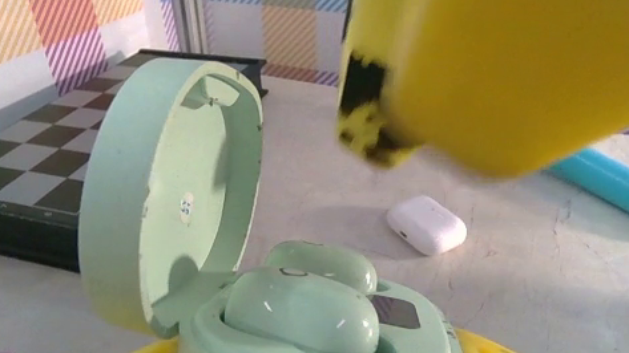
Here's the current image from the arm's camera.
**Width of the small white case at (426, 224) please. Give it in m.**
Somewhere near 0.055 m.

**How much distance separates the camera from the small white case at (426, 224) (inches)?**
15.5 in.

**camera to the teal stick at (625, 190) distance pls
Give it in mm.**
Somewhere near 430 mm.

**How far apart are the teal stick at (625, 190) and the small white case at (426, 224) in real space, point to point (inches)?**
~7.1 in

